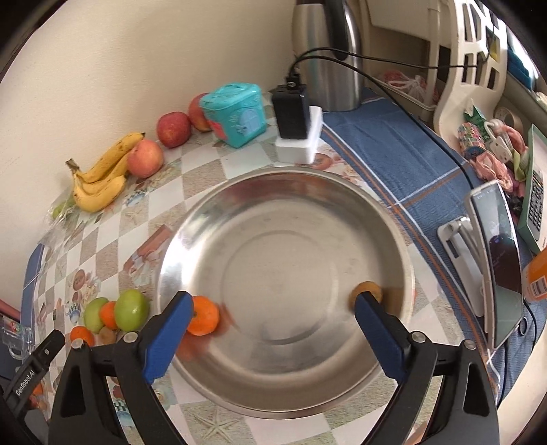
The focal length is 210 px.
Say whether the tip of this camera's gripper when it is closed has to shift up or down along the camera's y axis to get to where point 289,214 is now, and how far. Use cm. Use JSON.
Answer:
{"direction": "up", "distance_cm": 6.0}

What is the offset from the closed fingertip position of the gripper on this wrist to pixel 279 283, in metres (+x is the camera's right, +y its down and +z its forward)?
(0.005, 0.009, 0.065)

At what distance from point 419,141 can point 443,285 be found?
23.4 centimetres

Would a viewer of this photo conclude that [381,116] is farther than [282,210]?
Yes

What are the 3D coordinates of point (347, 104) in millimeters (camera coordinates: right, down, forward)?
(136, -237, 307)

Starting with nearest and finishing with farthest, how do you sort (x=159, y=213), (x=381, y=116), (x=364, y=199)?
(x=364, y=199) < (x=159, y=213) < (x=381, y=116)

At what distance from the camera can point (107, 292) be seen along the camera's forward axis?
0.742 ft

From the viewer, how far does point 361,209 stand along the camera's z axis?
0.610ft

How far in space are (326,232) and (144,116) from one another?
1.490ft

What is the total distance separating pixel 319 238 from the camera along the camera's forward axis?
0.208m

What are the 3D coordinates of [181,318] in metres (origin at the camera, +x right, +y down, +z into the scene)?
(-0.045, 0.041, 0.092)

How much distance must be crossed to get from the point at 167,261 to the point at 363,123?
1.142 feet

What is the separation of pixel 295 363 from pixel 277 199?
0.557ft

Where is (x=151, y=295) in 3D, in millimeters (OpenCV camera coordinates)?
(-145, 72, 213)

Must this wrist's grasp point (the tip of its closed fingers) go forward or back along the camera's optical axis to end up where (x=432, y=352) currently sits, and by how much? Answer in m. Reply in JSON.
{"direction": "back", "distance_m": 0.077}

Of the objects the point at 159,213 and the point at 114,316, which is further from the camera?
the point at 159,213

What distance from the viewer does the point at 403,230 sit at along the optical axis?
0.625 feet

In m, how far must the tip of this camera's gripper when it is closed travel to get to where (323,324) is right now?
0.071

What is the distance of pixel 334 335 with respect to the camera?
0.525ft

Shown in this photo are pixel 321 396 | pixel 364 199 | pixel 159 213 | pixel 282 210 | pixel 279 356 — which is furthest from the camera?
pixel 159 213

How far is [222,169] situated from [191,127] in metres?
0.166

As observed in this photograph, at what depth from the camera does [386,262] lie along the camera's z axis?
164 millimetres

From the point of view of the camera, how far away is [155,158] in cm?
30.7

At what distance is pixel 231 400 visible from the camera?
12.1cm

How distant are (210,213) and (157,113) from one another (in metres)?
0.338

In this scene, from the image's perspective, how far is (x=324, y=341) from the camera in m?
0.160

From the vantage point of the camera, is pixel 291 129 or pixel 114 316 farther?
pixel 291 129
